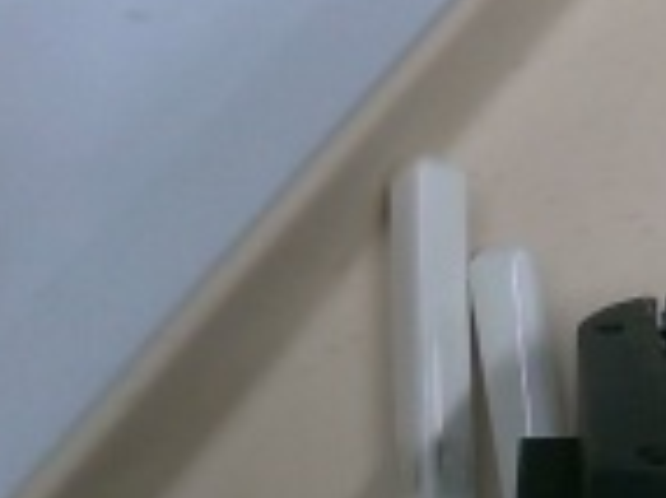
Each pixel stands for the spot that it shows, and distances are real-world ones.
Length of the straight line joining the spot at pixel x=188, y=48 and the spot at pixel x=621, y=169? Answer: Approx. 5.9 centimetres.
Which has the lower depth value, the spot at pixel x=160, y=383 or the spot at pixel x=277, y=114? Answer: The spot at pixel x=160, y=383.
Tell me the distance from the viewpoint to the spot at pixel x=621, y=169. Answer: Approx. 12.4 centimetres.
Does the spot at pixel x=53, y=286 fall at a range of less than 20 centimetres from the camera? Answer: Yes.
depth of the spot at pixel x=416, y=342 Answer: Approx. 11.7 centimetres.
